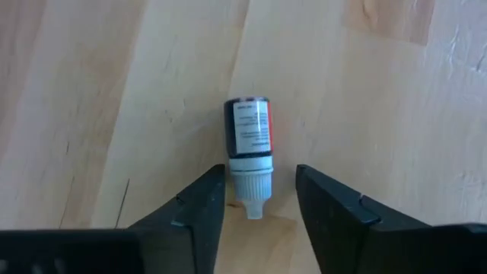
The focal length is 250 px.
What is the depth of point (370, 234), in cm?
5.6
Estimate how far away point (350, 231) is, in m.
0.064
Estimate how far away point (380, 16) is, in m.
0.117
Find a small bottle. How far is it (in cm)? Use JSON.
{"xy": [247, 109], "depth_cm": 9.4}
